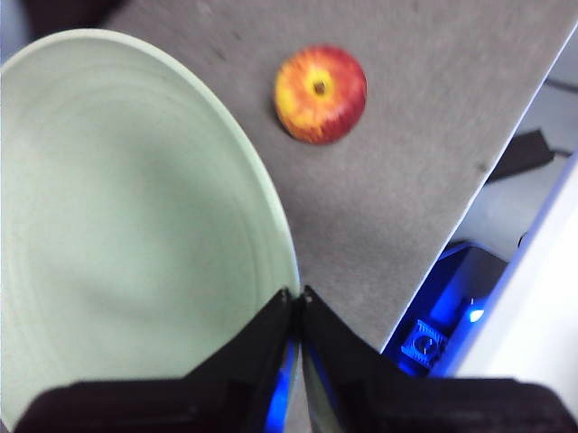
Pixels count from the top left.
- Can you tell how far the surface at (109, 120) is from the camera?
- 0.169 metres
- Checking: how far is the surface at (25, 379) from my camera right now?
- 0.200 metres
- Depth estimate for the surface at (71, 100), please.
- 0.167 metres
- Is the surface at (97, 317) further away from the camera than the surface at (224, 360)?
- yep
